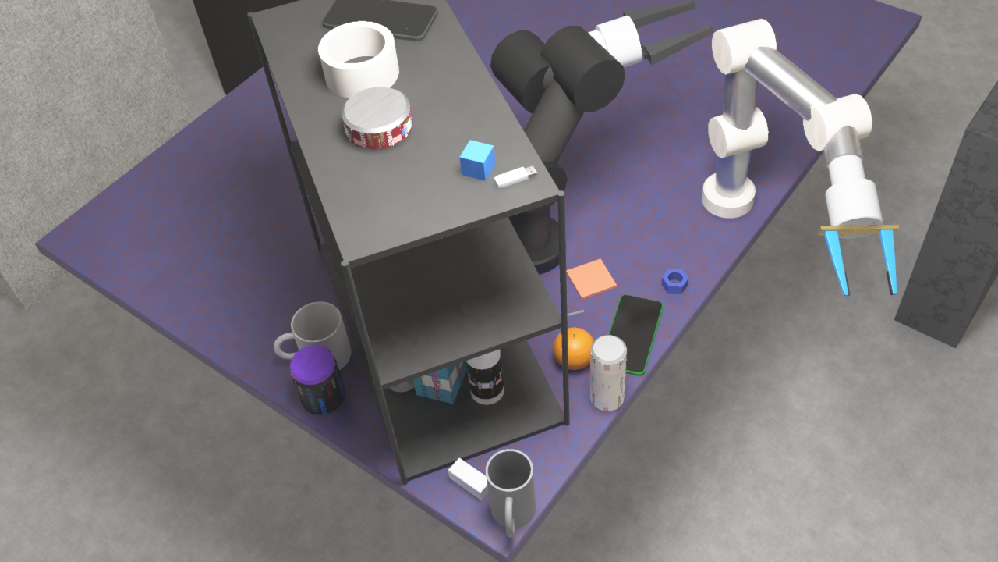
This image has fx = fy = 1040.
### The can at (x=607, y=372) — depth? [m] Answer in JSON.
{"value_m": 1.53}

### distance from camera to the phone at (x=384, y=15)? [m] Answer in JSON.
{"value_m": 1.44}

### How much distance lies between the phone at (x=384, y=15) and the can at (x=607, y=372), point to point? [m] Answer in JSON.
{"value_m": 0.60}

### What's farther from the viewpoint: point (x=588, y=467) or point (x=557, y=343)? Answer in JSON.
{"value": "point (x=588, y=467)"}

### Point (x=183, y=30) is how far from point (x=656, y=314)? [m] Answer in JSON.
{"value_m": 2.61}

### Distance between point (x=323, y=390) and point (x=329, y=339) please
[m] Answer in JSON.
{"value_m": 0.09}

